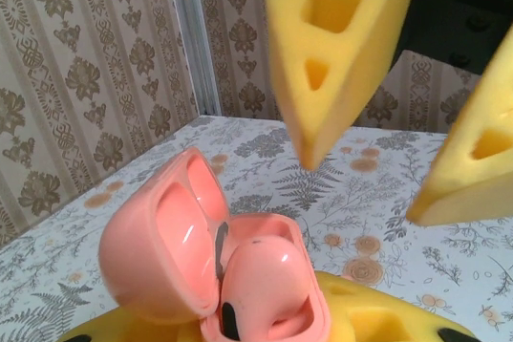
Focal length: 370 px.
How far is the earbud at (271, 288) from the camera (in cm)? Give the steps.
Actual span ≈ 1.4 cm
Opposite edges: (222, 288), (309, 288)
Span in the image = 309 - 222 = 87 px
Depth = focal length * actual span / span in the image = 370 * 1.4 / 87 = 6.0 cm
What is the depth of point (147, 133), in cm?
76.0
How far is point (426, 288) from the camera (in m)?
0.349
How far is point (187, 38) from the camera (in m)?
0.819
